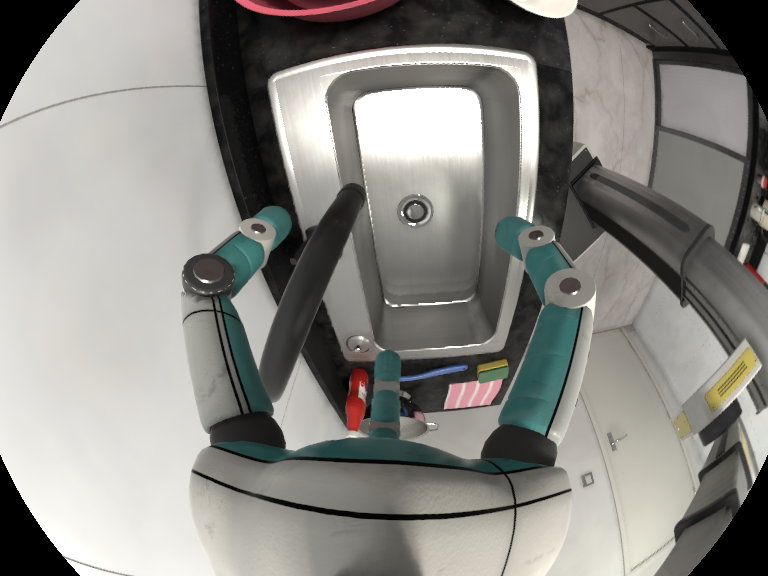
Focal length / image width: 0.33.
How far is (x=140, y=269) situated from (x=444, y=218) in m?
0.620

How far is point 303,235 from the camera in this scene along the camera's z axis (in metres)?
0.472

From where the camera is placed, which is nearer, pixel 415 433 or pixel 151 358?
pixel 151 358

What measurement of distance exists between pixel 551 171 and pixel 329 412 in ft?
2.711

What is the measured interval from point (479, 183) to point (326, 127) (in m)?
0.386

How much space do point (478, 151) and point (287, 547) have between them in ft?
2.113

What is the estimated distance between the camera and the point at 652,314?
1364mm

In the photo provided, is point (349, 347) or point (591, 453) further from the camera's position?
point (591, 453)

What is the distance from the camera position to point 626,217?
22.07 inches

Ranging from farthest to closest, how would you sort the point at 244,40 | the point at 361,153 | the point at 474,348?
the point at 474,348 → the point at 361,153 → the point at 244,40

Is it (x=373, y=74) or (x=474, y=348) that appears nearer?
(x=373, y=74)

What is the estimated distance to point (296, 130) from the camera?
35.1 cm

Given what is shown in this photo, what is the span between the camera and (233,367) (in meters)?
0.050

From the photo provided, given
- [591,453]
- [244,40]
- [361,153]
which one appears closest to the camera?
[244,40]

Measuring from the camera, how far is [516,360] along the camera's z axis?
68.7cm

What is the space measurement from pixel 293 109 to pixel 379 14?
0.219 m

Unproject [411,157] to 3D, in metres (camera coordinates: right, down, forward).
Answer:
(0.064, -0.302, 0.528)

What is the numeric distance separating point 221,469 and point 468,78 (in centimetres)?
57.9

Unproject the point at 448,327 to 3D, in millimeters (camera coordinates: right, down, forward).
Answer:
(186, 114, 707)

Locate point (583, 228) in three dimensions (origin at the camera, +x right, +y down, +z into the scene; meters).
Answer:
(0.987, -0.294, 0.951)

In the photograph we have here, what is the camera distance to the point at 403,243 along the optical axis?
66.5cm

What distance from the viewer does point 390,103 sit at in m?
0.453

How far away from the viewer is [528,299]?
1.784 feet
